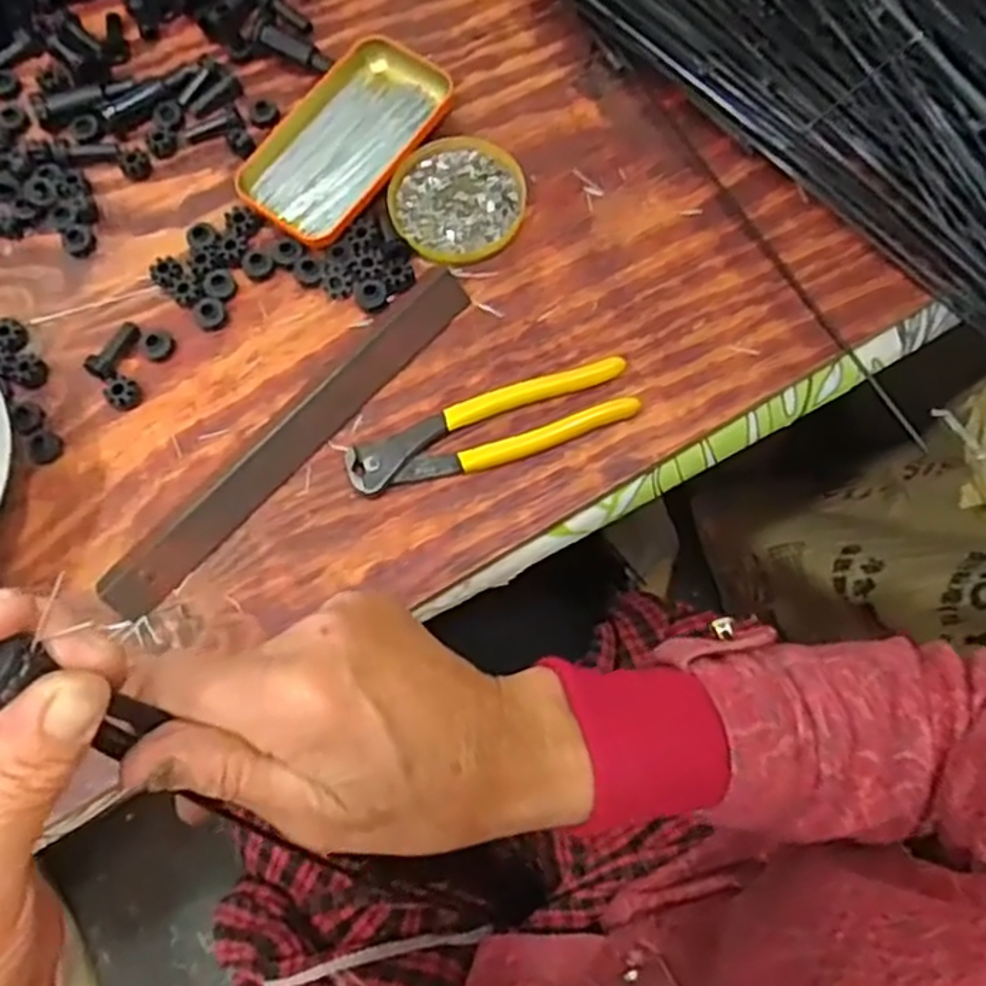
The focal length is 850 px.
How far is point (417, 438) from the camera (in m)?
0.469
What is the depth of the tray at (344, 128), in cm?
53.4
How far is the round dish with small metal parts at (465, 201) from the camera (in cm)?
52.3
